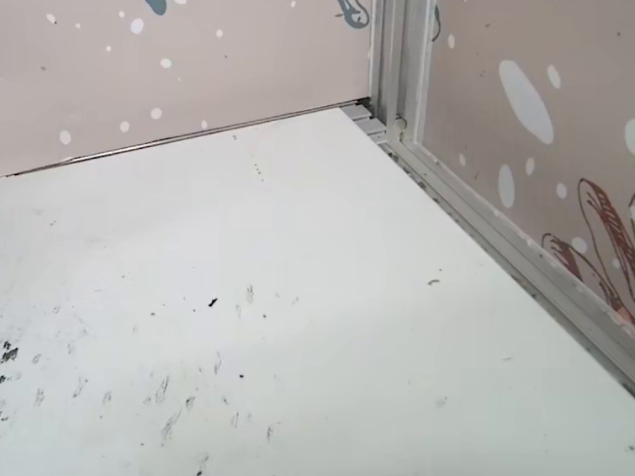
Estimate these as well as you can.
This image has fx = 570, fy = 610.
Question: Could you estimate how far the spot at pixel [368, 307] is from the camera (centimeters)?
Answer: Approximately 30.5 cm.

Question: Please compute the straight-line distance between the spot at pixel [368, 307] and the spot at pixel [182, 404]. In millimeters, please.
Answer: Straight line: 108 mm.

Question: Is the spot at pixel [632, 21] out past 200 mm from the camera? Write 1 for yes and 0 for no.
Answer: 1

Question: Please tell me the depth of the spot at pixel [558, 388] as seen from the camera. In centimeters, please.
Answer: 26.7 cm, roughly.

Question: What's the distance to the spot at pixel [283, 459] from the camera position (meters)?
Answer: About 0.234 m.

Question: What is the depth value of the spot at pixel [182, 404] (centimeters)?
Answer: Looks like 25.4 cm.

